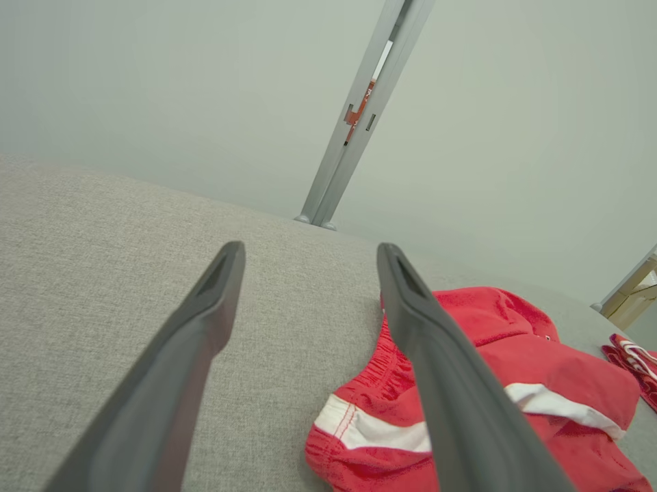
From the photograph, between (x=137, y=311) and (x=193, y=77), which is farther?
(x=193, y=77)

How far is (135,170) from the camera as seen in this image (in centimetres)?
64.7

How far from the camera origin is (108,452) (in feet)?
0.161

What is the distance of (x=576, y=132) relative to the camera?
775mm

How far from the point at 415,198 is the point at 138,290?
2.211 feet

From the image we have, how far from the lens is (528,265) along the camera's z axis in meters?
0.980

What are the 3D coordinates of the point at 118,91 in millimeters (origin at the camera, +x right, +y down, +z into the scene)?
(-385, -285, 564)

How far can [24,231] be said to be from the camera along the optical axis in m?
0.238

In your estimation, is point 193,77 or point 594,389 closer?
point 594,389

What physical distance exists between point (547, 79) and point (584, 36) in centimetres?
9.7

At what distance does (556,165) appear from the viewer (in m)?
0.813

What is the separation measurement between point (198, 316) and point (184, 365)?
0.037 ft

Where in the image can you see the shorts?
(506, 383)

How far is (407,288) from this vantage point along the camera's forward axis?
8.7 centimetres

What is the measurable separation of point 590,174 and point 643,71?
23.8 centimetres

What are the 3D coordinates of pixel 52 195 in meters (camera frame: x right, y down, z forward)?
(-0.261, -0.047, 0.288)

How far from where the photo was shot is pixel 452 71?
0.653 metres

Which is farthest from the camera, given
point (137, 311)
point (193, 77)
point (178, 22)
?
point (193, 77)
